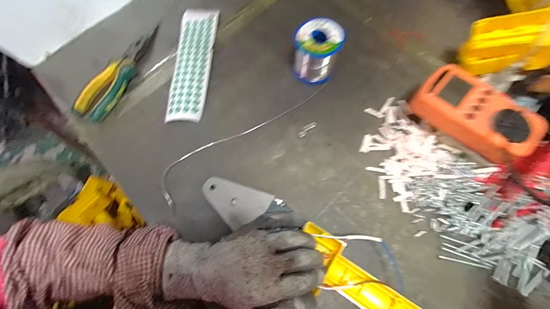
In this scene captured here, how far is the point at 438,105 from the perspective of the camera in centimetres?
28.2

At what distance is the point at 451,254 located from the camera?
0.926 ft

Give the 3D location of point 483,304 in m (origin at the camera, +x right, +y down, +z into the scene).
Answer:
(0.238, 0.172, 0.268)

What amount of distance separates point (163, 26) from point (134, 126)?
0.643 feet

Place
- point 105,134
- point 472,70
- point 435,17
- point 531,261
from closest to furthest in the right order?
point 531,261 → point 472,70 → point 105,134 → point 435,17

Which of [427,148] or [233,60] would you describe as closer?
[427,148]

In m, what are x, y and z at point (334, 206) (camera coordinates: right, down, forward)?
(0.079, 0.069, 0.311)

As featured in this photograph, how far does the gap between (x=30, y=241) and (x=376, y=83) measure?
18.82 inches

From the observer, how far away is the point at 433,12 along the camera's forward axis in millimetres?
410

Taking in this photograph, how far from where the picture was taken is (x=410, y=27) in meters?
0.400

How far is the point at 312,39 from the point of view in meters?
0.322

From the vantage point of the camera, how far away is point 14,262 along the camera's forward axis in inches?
9.10

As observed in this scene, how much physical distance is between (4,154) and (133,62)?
140.2cm

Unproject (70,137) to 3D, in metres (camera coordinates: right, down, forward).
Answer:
(-1.058, -0.086, 1.213)

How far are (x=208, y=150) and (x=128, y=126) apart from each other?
5.37 inches

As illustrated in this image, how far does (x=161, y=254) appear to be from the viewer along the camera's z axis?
0.260 m

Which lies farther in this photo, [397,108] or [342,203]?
[397,108]

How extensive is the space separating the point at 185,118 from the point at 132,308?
0.239m

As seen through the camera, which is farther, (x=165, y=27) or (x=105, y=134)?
(x=165, y=27)

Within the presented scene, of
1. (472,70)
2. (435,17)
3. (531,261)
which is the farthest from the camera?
(435,17)

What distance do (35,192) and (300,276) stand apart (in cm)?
95.9

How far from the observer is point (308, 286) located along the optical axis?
8.96 inches

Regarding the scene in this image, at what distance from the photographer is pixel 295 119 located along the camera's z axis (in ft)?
1.157
